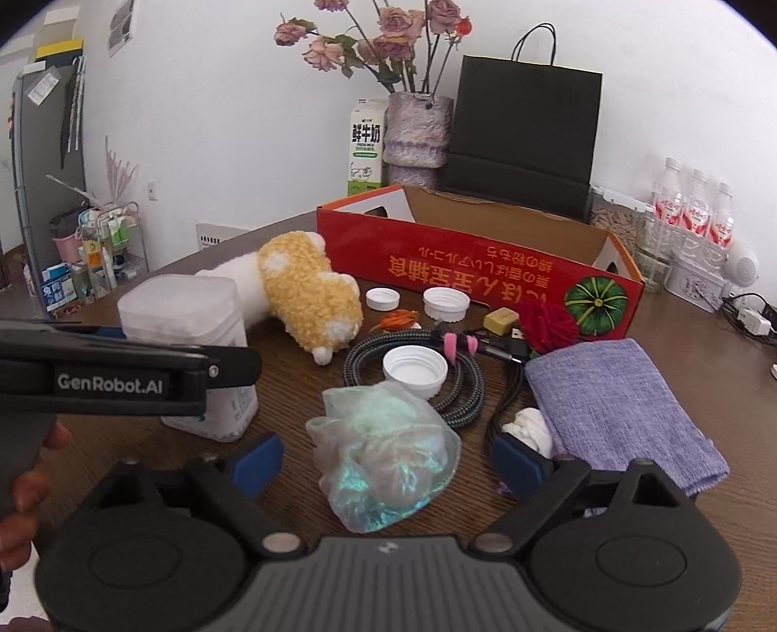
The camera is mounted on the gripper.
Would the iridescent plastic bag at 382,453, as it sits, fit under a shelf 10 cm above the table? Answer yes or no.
yes
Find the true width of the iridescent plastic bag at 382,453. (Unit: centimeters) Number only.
5.5
